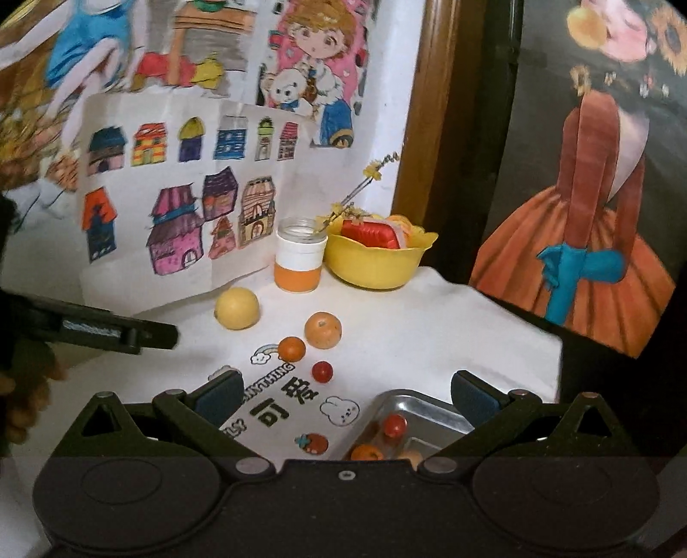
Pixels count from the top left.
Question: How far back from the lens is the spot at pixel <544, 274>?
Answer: 73.1 centimeters from the camera.

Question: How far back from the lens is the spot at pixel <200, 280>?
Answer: 40.6 centimeters from the camera.

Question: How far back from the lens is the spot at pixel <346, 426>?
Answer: 30.9 centimeters from the camera.

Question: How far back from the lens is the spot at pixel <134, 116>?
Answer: 24.5 centimeters from the camera.

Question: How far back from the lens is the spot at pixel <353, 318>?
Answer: 48.9 centimeters from the camera.

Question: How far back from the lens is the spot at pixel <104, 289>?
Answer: 29.5 centimeters from the camera.

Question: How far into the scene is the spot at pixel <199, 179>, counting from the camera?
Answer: 34.2 centimeters from the camera.

